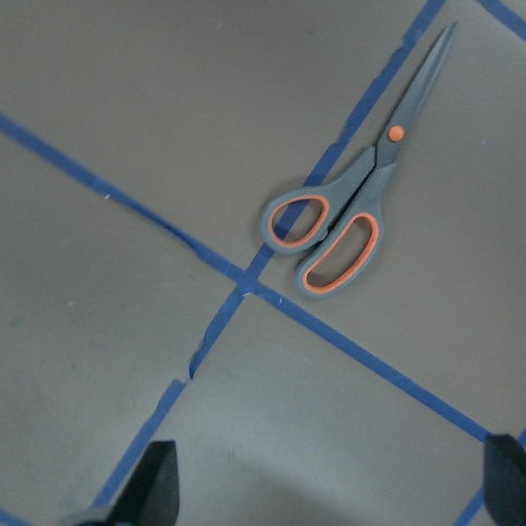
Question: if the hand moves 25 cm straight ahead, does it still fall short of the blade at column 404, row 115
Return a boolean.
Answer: false

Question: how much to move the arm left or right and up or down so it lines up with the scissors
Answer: right by 2.8 cm and up by 8.4 cm

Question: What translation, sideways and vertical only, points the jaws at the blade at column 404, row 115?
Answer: right by 6.3 cm and up by 13.8 cm

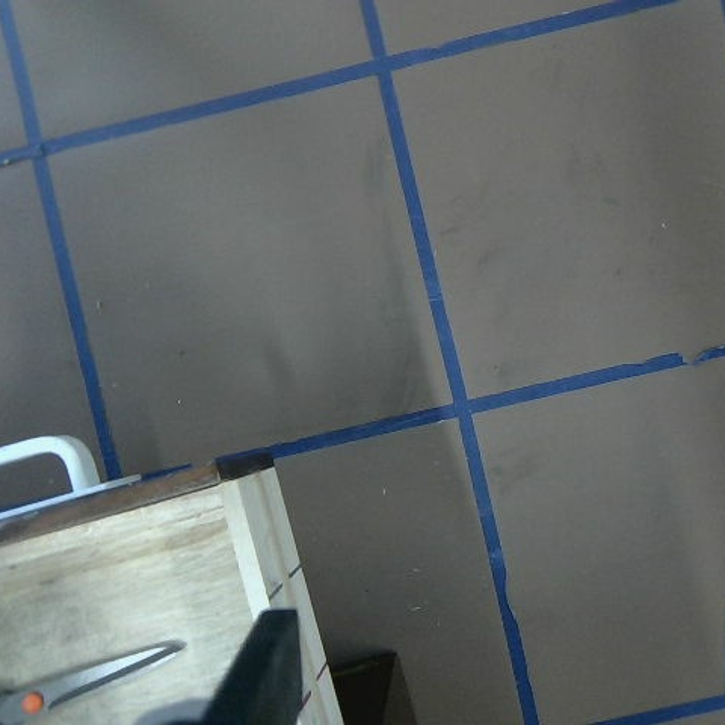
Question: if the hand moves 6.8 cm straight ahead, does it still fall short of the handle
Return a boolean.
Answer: true

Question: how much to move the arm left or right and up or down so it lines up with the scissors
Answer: left by 22.0 cm and down by 13.0 cm

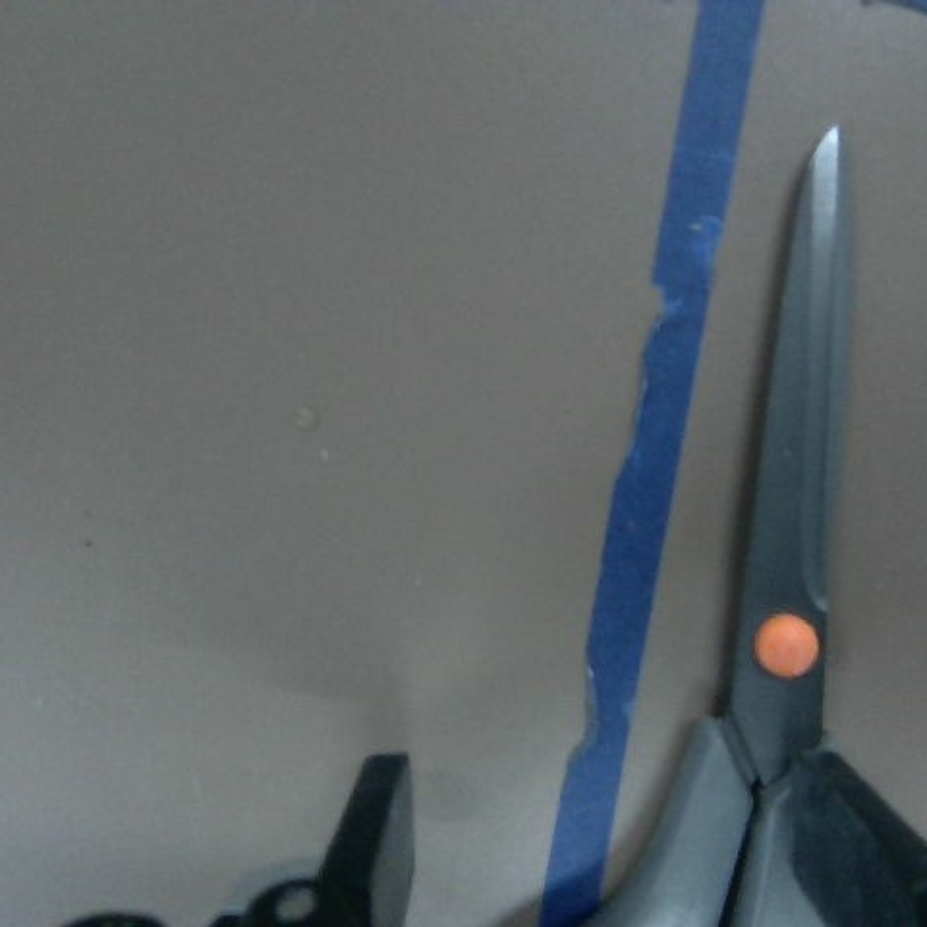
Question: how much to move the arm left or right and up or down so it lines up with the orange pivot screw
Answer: right by 3.0 cm and up by 3.0 cm

